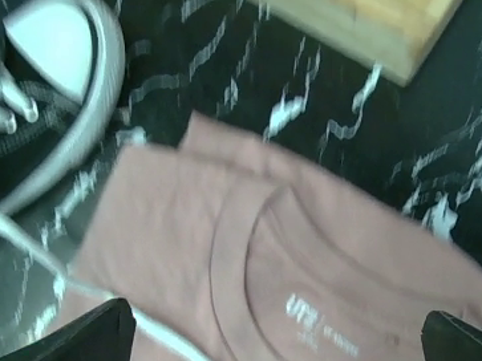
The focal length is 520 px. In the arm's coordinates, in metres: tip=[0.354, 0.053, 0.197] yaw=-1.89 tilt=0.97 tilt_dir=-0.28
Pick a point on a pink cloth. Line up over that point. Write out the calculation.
Pink cloth: pixel (304, 286)
Going straight down, the gripper lands at: (293, 313)
Gap right in the picture ≈ 0.007 m
Gap up in the picture ≈ 0.017 m
Picture right, in the arm's axes = (cos(yaw), sin(yaw)) = (cos(-1.89), sin(-1.89)) = (-0.314, -0.949)
Picture up, in the arm's axes = (-sin(yaw), cos(yaw)) = (0.949, -0.314)
Move = gap right * picture right + gap up * picture up = 0.007 * (-0.314, -0.949) + 0.017 * (0.949, -0.314) = (0.014, -0.012) m
New position = tip + move = (0.354, 0.053) + (0.014, -0.012) = (0.368, 0.041) m
Distance to move = sqrt(0.014^2 + (-0.012)^2) = 0.018 m
Already lined up (within 0.02 m)? 0.018 < 0.02, so yes
